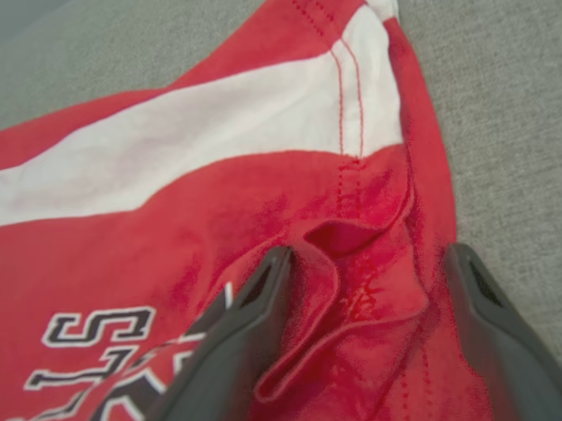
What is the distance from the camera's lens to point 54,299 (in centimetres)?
13.0

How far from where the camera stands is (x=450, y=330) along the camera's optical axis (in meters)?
0.084

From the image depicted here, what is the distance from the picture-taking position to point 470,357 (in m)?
0.077

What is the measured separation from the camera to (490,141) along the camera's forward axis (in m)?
0.096

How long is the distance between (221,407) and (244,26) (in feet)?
0.389

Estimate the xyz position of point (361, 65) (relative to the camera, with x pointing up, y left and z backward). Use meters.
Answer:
(0.042, -0.023, -0.111)

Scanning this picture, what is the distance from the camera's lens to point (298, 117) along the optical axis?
11.7cm

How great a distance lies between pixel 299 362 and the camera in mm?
88

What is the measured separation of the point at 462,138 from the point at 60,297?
127 millimetres

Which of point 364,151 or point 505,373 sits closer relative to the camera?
point 505,373

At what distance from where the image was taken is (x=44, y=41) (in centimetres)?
27.4

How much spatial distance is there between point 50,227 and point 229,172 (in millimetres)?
74

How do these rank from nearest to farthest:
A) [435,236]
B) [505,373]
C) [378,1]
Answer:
[505,373]
[435,236]
[378,1]

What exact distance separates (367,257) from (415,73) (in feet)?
0.194

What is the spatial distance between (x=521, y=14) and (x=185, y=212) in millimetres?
115

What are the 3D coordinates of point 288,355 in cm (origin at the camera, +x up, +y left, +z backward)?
(-3.3, -0.2, -8.8)

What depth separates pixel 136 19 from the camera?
220 millimetres

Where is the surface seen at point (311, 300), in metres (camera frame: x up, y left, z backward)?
(-0.022, -0.007, -0.095)

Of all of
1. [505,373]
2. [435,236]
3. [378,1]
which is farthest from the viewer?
[378,1]

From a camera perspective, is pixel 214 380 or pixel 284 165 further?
pixel 284 165

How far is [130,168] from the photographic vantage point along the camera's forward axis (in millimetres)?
142

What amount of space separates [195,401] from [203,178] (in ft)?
0.221

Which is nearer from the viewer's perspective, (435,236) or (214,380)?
(214,380)
